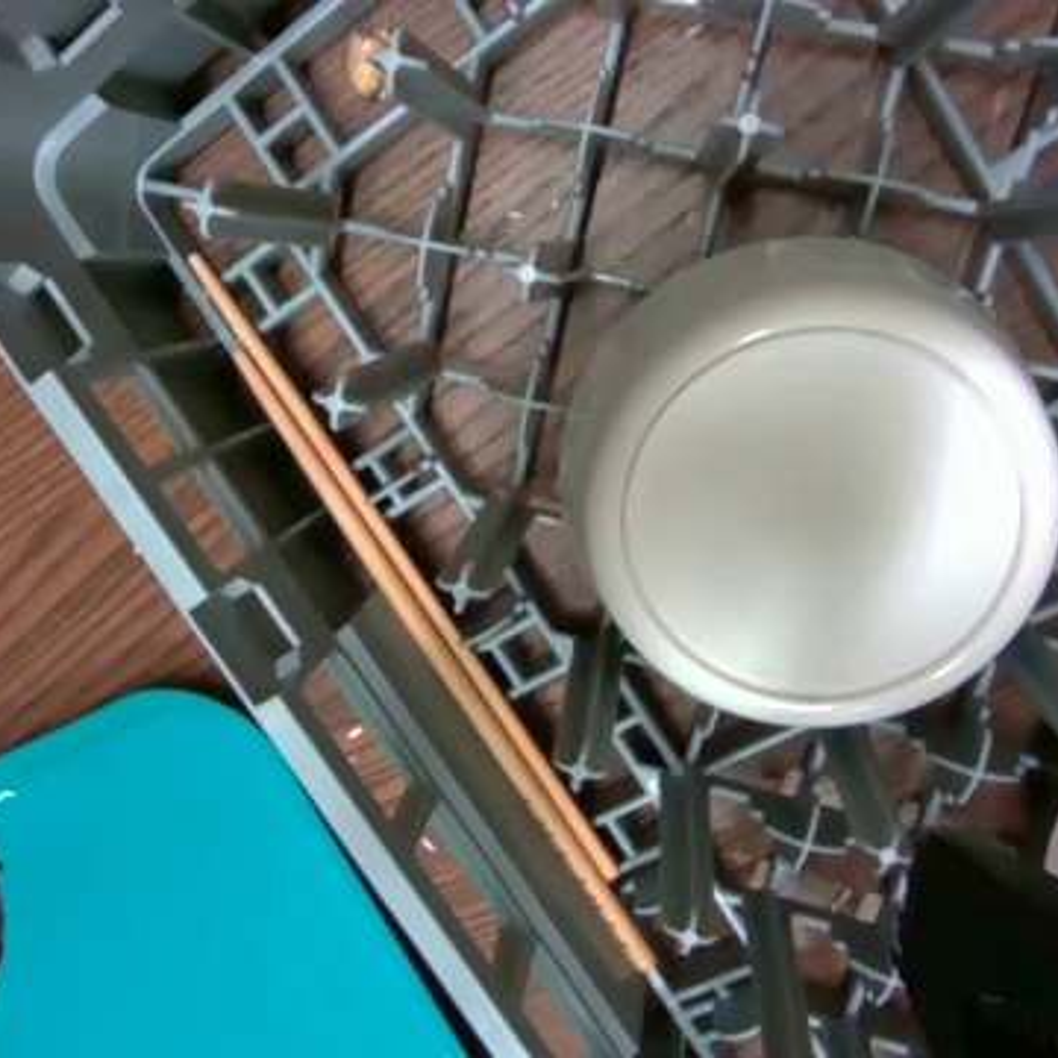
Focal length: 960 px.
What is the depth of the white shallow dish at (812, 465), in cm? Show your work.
Real size: about 9.6 cm
Opposite edges: (593, 570), (1035, 393)
Size in the image = sqrt((1035 - 593)^2 + (570 - 393)^2) = 476 px
Distance from the camera = focal length * real size / size in the image = 960 * 9.6 / 476 = 19.4 cm
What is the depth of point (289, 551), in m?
0.278
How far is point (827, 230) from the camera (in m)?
0.266
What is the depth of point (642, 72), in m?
0.270
